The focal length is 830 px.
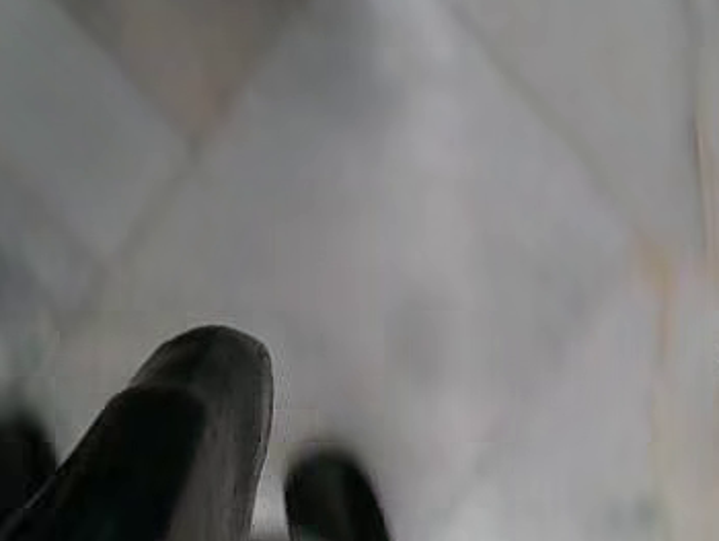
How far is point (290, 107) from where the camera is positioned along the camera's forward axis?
625 mm

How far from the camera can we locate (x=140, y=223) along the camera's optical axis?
63.7 centimetres

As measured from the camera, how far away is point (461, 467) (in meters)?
0.63

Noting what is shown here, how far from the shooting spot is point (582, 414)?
621 millimetres

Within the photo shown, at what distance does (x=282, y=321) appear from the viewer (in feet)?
2.08

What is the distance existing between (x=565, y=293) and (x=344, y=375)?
17.9 cm

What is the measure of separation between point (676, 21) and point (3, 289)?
55.0 cm

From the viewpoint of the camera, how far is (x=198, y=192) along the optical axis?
633 millimetres

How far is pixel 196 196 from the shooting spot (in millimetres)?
633

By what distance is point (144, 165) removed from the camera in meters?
0.63

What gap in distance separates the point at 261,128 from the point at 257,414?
1.803 feet

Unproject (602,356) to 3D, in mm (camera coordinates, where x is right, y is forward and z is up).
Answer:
(184, 618, -65)

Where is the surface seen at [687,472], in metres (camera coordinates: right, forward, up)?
(0.248, 0.617, -0.152)

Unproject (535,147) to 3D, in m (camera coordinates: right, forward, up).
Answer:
(0.131, 0.615, 0.092)

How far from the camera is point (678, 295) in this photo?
61.4 cm

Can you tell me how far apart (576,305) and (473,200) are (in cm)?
11.0

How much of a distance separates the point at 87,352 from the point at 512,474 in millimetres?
341

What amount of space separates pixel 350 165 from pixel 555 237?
164 mm
